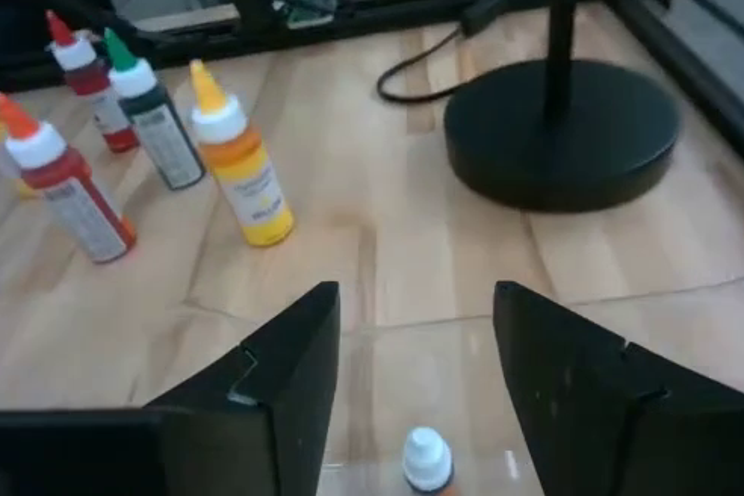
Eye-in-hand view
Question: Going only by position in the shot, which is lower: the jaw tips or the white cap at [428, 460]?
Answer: the white cap at [428, 460]

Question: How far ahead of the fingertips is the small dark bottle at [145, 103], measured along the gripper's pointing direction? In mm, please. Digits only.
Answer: 250

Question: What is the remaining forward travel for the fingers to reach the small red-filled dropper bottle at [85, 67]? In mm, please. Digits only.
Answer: 320

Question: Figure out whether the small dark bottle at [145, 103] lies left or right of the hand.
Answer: left

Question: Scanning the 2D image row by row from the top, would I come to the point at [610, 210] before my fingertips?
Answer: yes

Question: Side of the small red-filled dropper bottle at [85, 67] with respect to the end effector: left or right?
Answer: left

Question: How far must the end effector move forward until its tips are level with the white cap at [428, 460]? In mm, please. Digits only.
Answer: 34

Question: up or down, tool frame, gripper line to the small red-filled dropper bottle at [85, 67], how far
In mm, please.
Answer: up: 36

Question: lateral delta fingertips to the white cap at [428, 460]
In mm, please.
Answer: right: 6

